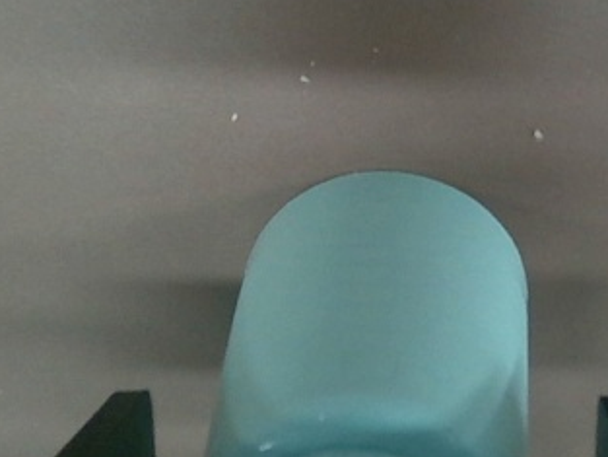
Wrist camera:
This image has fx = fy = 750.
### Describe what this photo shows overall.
A smooth teal object with a rounded top edge, possibly a cup, sits in front of a plain grey-brown surface. A few small pale specks are scattered on the surface, and soft shadows fall across it. Dark shapes poke in at the lower left and right edges, likely the gripper's fingers.

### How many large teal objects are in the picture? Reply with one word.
One

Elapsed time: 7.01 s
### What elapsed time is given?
The elapsed time is 7.01 s.

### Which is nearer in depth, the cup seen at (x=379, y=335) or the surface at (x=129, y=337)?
The cup seen at (x=379, y=335)

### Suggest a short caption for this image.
Teal rounded object on a grey-brown surface

